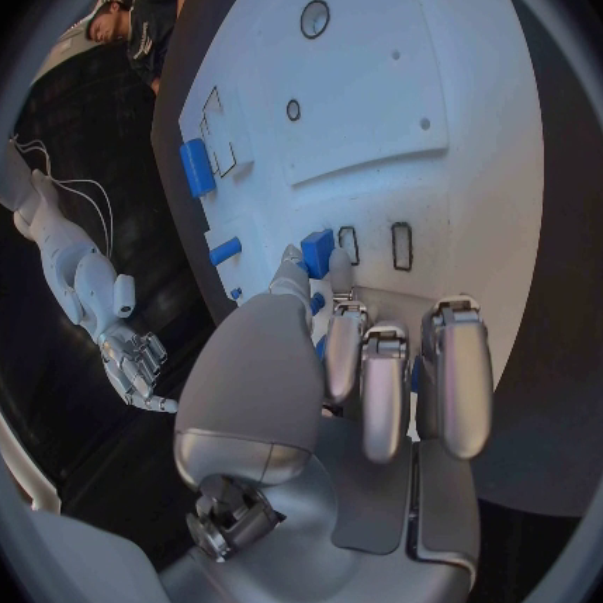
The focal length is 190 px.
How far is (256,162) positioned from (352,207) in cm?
8.7

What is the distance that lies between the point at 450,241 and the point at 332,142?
7.9 cm

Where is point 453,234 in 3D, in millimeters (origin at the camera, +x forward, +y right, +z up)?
(78, 78, 28)

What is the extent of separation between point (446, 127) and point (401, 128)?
2.2cm

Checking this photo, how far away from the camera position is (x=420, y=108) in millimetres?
62

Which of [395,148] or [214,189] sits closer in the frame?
[395,148]

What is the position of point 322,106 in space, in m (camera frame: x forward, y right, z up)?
(0.090, 0.011, 0.091)

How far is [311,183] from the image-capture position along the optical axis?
121 mm

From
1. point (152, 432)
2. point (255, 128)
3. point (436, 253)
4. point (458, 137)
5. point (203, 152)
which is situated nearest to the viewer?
point (458, 137)

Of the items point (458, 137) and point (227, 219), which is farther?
point (227, 219)

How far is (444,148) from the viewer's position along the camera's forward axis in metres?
0.064

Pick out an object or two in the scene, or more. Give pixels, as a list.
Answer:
- small blue block [318, 252]

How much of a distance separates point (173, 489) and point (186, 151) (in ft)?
2.681

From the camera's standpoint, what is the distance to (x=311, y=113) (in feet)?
0.313

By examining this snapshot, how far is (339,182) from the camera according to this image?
0.108m

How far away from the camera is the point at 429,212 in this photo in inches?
3.22

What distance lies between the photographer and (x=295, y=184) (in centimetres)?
12.8

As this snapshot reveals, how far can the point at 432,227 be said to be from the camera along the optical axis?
0.084m
